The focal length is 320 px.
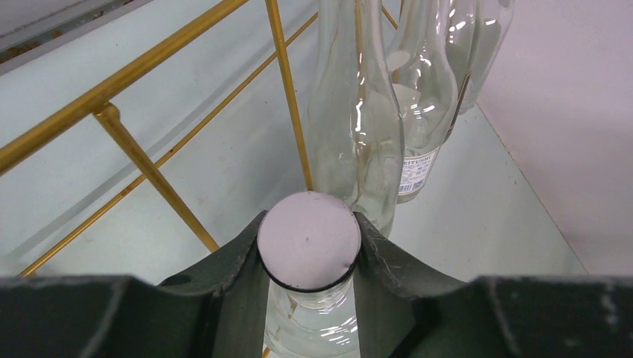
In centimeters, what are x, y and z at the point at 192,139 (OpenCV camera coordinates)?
(-12.1, -3.8, 30.7)

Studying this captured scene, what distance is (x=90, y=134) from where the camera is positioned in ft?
0.868

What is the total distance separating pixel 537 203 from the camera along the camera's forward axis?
2.115 feet

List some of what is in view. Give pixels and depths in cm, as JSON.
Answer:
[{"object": "wine rack", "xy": [142, 160], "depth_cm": 10.9}, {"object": "wine bottle", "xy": [308, 246], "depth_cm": 9.8}]

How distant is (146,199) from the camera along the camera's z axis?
0.911ft

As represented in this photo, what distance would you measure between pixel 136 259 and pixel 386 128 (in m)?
0.228

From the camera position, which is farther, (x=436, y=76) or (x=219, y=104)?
(x=219, y=104)

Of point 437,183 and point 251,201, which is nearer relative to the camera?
point 251,201

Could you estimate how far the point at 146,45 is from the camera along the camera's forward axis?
0.300 metres

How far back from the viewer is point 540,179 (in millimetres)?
636

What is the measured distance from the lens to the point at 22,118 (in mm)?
243

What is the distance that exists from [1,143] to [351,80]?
25.9 centimetres

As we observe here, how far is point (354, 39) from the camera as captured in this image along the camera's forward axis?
168mm

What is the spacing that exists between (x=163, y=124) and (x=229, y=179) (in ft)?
0.258

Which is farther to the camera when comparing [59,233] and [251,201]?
[251,201]

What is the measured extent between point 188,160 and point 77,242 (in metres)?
0.108

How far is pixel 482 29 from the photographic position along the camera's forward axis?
0.369 meters

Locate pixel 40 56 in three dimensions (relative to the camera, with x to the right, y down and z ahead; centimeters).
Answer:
(-22.4, -10.0, 25.6)
